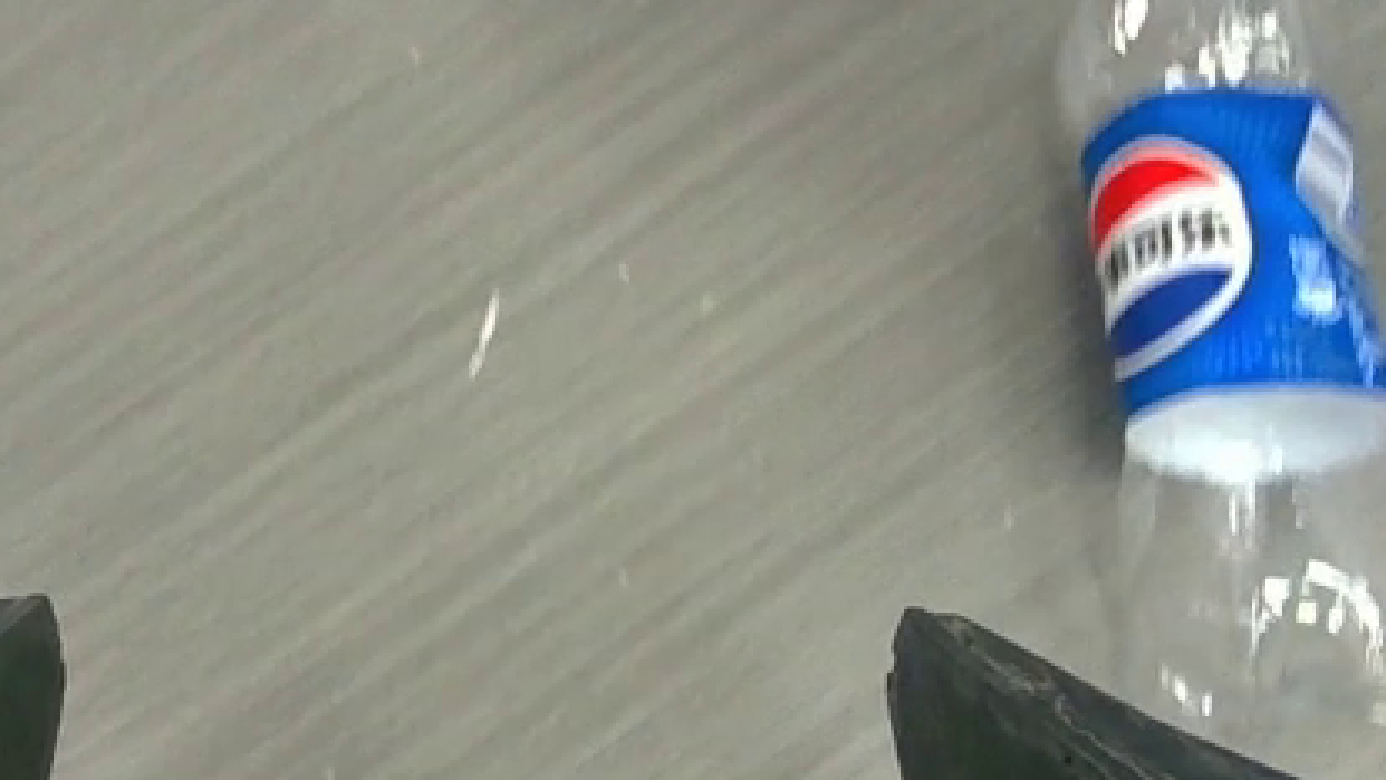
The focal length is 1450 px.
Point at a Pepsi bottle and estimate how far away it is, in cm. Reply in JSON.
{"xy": [1280, 540], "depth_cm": 29.1}
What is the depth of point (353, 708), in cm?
38.2
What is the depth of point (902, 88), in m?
0.399
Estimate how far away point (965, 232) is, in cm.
38.2
